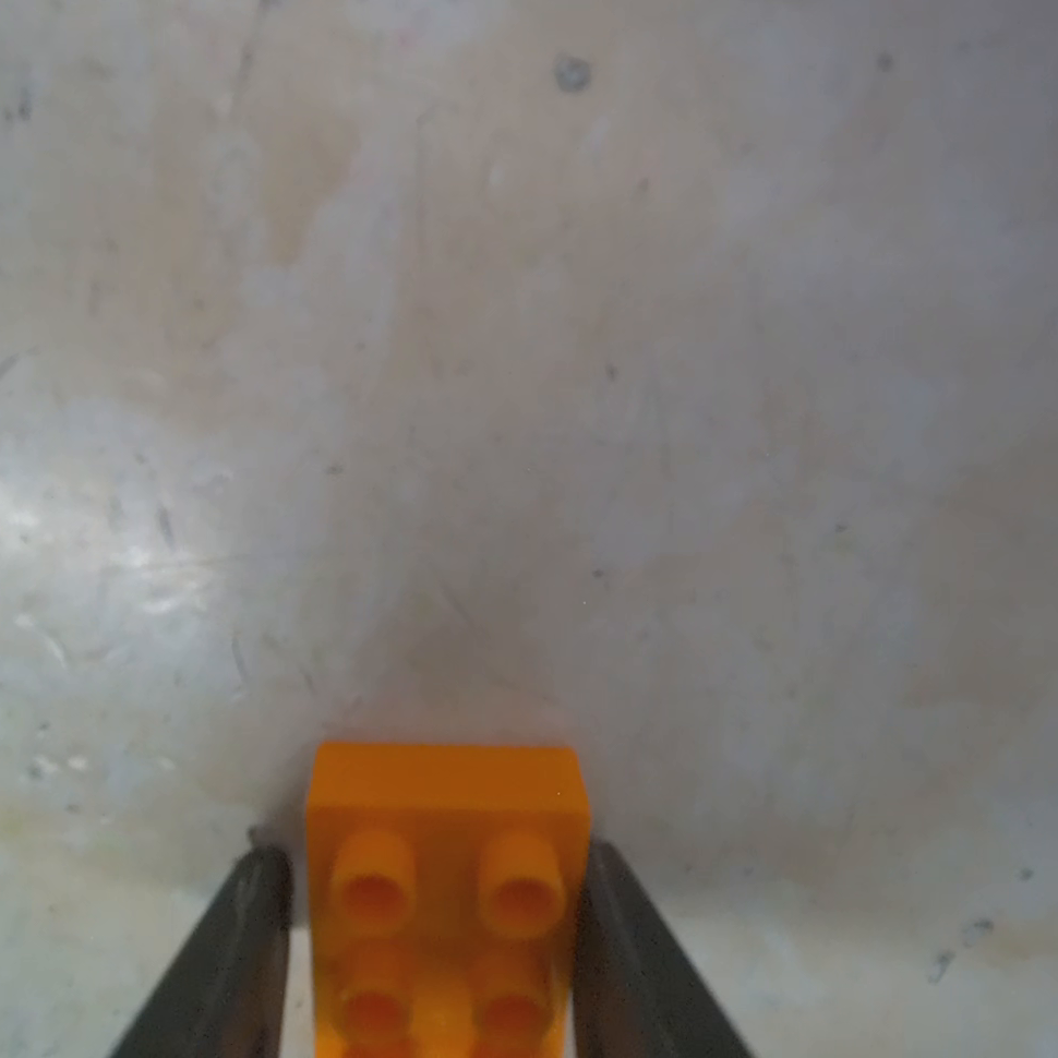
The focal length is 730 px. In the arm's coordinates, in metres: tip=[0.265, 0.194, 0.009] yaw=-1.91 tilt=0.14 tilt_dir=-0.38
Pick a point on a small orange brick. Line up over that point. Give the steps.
Small orange brick: pixel (446, 881)
Going straight down, the gripper lands at: (440, 863)
Gap right in the image ~ 0.000 m
Gap up in the image ~ 0.011 m (measured in the arm's xy plane; from this camera angle, the point appears below the landing spot)
Image right, in the arm's axes = (cos(yaw), sin(yaw)) = (cos(-1.91), sin(-1.91)) = (-0.333, -0.943)
Image up, in the arm's axes = (-sin(yaw), cos(yaw)) = (0.943, -0.333)
Move = gap right * image right + gap up * image up = 0.000 * (-0.333, -0.943) + 0.011 * (0.943, -0.333) = (0.010, -0.004) m
Goal = tip + move = (0.265, 0.194) + (0.010, -0.004) = (0.275, 0.190) m
Length of the move = sqrt(0.010**2 + (-0.004)**2) = 0.011 m
Lined up to begin with (within 0.02 m)? 0.011 < 0.02, so yes
